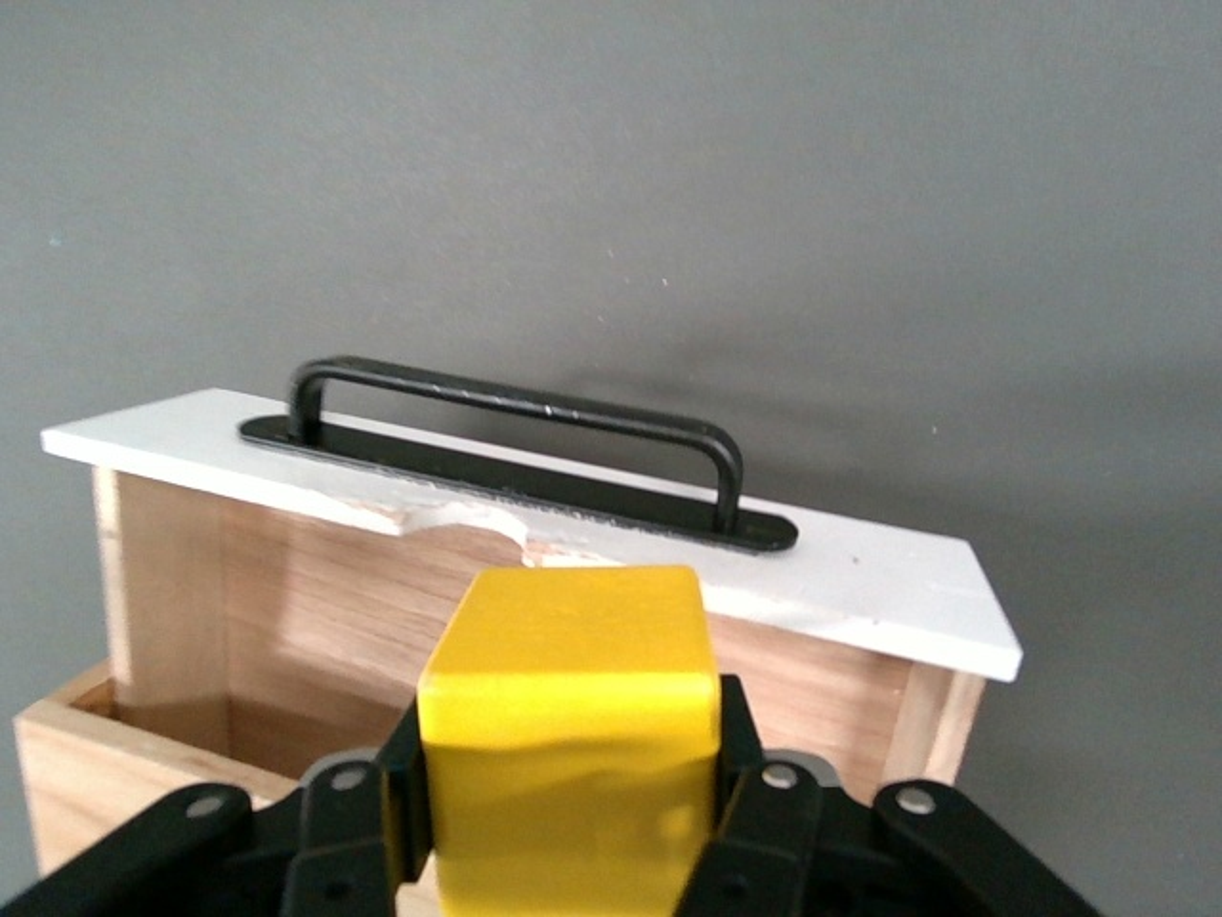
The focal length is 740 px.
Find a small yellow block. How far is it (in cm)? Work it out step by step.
Pixel: (568, 736)
Edges: (421, 742), (720, 742)
Size in pixels = 720 - 421 = 299 px
True size ~ 5.0 cm
Depth = focal length * true size / size in pixels = 740 * 5.0 / 299 = 12.4 cm
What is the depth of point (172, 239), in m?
0.422
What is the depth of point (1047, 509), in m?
0.358
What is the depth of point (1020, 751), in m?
0.399
